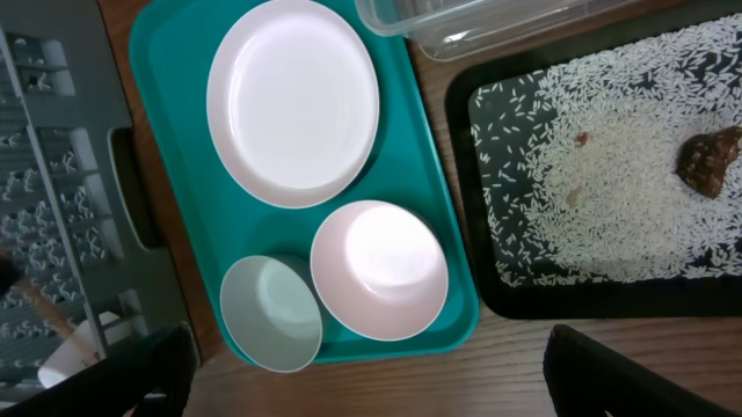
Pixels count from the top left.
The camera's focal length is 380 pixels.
Estimate the distance between the fingertips and the white bowl located at (379, 270). I need it in cm. 25.8 centimetres
Along the approach axis only, how far from the fingertips to the dish rack located at (78, 236) (cm)? 26.9 centimetres
How far do I shift left or right to line up with the dish rack located at (78, 236) (cm)? 30.6 centimetres to the left
